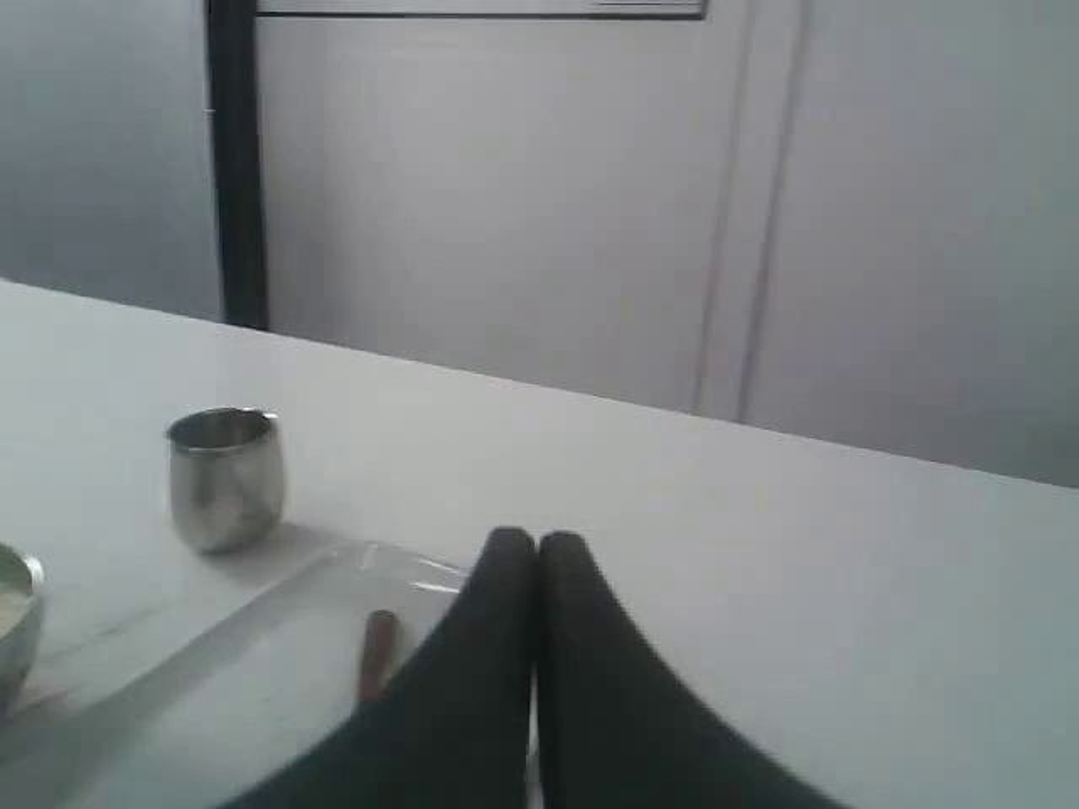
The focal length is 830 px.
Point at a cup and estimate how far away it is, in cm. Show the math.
Position in the image: (226, 464)
Edge pixels: (223, 408), (230, 549)
Apparent span = sqrt((230 - 223)**2 + (549 - 408)**2) = 141 px
Actual span ~ 9.5 cm
Depth = focal length * actual span / apparent span = 830 * 9.5 / 141 = 55.9 cm
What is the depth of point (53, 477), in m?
0.672
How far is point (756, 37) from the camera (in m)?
0.975
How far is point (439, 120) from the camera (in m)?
1.212
